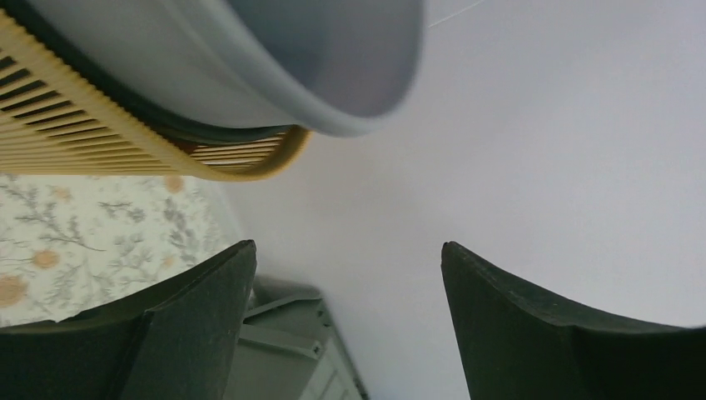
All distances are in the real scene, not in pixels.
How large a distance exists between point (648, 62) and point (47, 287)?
574mm

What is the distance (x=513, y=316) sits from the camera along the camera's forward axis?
0.280 feet

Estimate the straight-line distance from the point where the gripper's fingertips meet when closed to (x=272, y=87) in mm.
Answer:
70

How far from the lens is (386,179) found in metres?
0.411

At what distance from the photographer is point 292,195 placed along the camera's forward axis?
48.5 cm

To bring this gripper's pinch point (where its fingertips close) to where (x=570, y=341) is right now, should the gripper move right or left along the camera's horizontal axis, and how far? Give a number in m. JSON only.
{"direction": "right", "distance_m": 0.041}

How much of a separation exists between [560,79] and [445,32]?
104 mm

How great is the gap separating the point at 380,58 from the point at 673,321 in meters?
0.394

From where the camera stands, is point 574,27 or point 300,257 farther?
point 300,257

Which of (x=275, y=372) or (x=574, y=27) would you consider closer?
(x=574, y=27)

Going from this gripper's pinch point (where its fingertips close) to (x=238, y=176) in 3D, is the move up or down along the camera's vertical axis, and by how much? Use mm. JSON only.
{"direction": "up", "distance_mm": 33}

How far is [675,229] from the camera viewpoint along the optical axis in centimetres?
31.7

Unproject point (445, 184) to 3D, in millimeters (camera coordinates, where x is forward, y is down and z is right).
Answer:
(383, -21, 97)

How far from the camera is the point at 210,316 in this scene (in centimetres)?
10.3

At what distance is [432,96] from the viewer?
341 millimetres

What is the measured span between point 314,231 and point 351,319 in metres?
0.170

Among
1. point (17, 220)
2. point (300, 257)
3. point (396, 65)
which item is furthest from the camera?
point (300, 257)

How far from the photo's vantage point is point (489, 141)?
0.341 metres

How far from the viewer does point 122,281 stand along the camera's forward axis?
42.3cm

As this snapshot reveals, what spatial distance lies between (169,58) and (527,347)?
0.138 metres

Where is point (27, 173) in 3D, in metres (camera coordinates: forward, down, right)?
(0.329, -0.028, -0.306)

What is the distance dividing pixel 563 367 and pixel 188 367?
85mm

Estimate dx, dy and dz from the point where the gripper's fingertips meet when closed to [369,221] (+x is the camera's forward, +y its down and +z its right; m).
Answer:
(0.303, 0.003, 0.020)

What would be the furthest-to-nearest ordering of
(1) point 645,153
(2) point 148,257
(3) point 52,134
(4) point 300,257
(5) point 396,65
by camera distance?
(4) point 300,257 > (2) point 148,257 > (1) point 645,153 > (5) point 396,65 > (3) point 52,134

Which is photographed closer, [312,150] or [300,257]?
[312,150]

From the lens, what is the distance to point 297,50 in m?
0.289

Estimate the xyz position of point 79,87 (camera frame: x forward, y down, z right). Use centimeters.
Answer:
(13.1, -4.3, -10.2)
